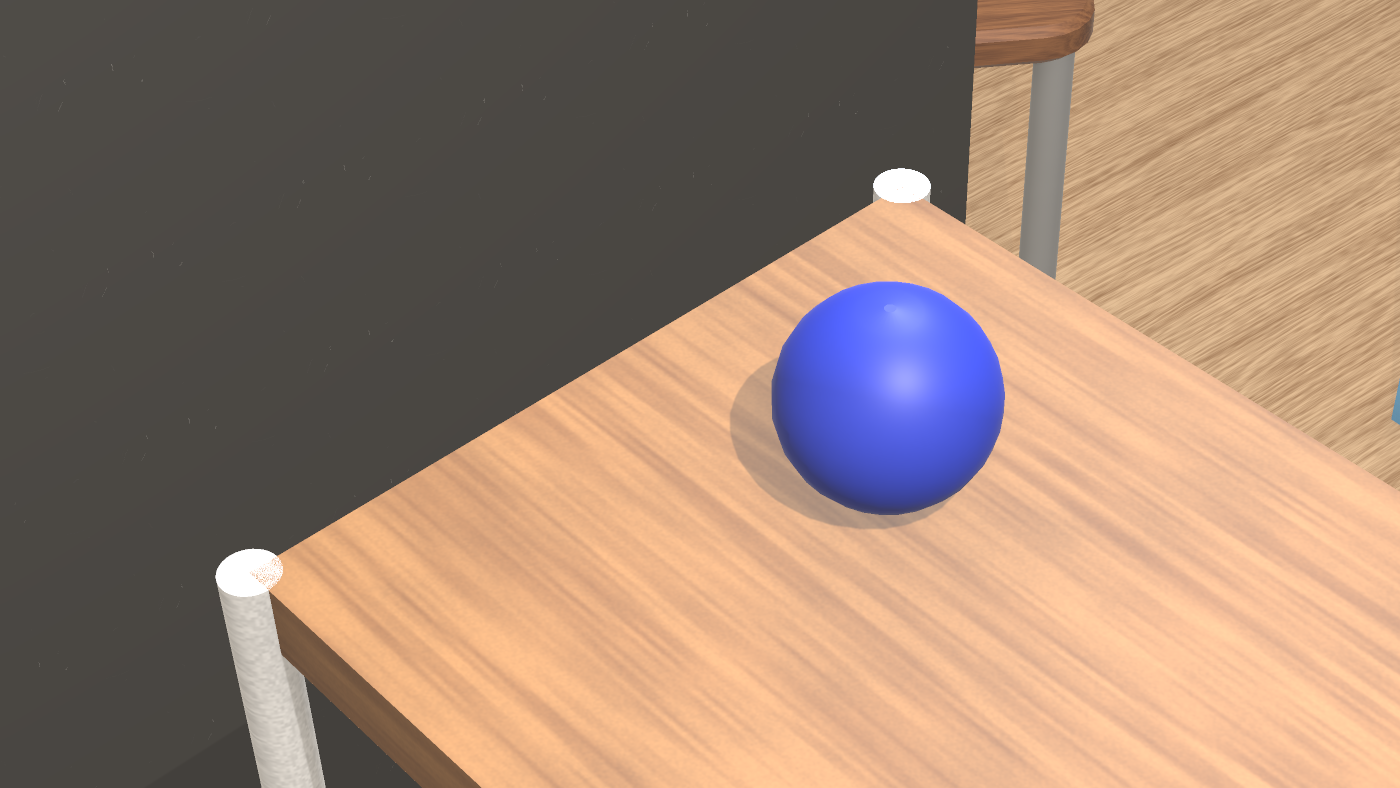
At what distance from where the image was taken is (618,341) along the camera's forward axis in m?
0.775

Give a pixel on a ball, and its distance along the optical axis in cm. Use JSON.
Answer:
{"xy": [887, 398], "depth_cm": 41.4}

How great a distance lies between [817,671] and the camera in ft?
1.360

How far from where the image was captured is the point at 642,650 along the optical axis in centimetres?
41.9

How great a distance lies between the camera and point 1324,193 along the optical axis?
7.576ft

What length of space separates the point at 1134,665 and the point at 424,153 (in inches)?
12.78

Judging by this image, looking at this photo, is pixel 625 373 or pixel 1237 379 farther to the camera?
pixel 1237 379

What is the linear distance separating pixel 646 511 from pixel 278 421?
280 mm

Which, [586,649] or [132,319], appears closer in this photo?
[586,649]

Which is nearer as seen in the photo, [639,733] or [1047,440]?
[639,733]

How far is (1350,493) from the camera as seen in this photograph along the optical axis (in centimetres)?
44.2

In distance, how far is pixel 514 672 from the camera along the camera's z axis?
416mm

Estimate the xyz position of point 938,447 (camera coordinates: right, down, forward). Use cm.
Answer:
(3.9, 0.9, 41.7)

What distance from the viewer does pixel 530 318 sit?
744 millimetres

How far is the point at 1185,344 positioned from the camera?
2.158 m

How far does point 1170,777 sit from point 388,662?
0.419 feet

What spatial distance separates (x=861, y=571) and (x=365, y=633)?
0.084m

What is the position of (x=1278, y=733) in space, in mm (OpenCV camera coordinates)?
(92, 54, 402)
